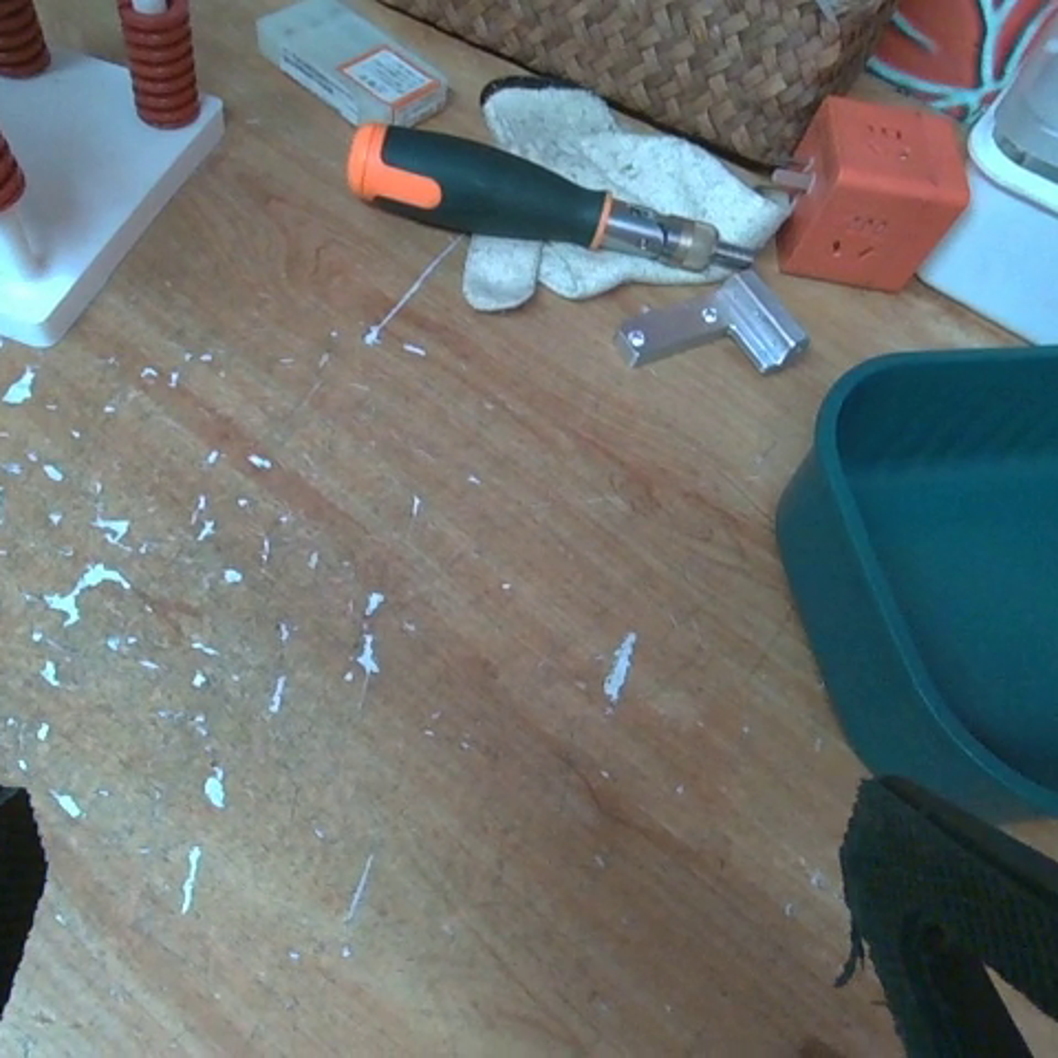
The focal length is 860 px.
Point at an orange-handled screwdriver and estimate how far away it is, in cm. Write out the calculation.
Pixel: (433, 177)
Edge pixels: (348, 157), (752, 258)
Size in the image = √((752 − 348)² + (258 − 157)²) = 416 px
Real size ≈ 18.7 cm
Depth = focal length × real size ÷ size in the image = 860 × 18.7 ÷ 416 = 38.7 cm
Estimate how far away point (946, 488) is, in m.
0.355
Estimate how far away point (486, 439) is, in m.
0.347
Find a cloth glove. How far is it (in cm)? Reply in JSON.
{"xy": [552, 122], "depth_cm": 43.9}
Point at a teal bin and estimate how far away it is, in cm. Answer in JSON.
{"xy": [962, 512], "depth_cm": 34.9}
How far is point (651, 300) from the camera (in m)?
0.395
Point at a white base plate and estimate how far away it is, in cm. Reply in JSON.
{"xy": [104, 170], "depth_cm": 37.9}
